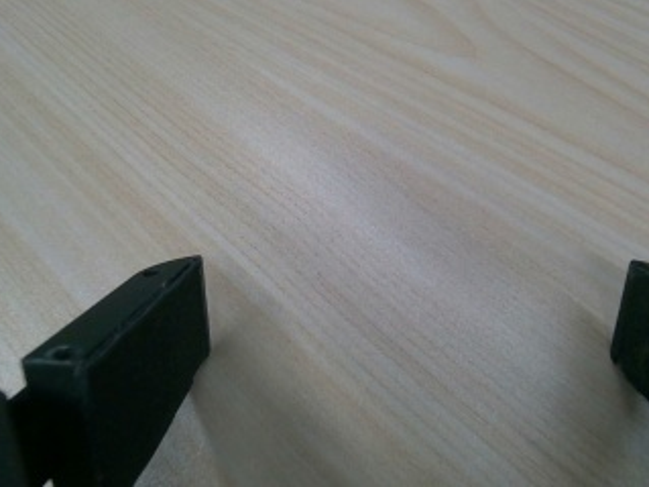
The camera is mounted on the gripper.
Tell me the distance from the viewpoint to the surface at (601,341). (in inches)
Roughly 3.7in.
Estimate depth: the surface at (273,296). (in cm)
Roughly 10.7cm.
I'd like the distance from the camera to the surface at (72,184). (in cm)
Roughly 12.7cm.
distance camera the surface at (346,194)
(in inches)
Roughly 4.6in.
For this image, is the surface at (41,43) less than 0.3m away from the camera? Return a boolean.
True
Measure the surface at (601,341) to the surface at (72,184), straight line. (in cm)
Roughly 14.0cm.
